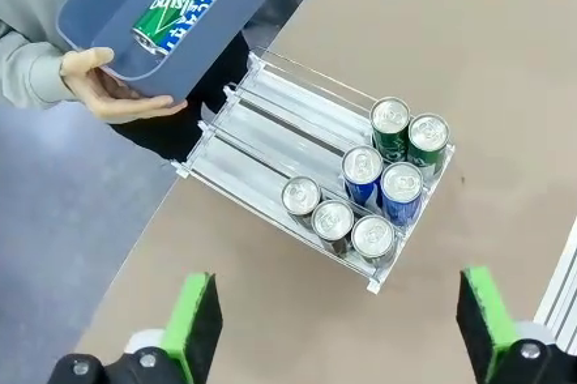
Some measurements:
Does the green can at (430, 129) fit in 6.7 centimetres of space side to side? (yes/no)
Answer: Yes.
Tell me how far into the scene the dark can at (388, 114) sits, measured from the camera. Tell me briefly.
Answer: Roughly 60 centimetres from the viewpoint.
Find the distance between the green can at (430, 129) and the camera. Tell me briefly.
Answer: Close to 58 centimetres.
